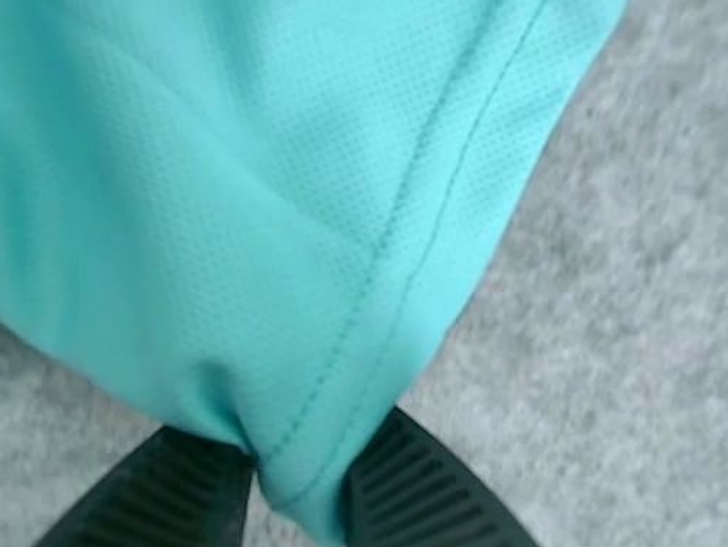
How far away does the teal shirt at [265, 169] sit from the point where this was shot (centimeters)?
about 11.1cm
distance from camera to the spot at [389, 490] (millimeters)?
about 96mm
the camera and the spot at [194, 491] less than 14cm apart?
yep
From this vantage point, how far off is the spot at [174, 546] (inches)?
about 3.3in
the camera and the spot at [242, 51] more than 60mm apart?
yep
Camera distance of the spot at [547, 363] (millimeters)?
about 136mm
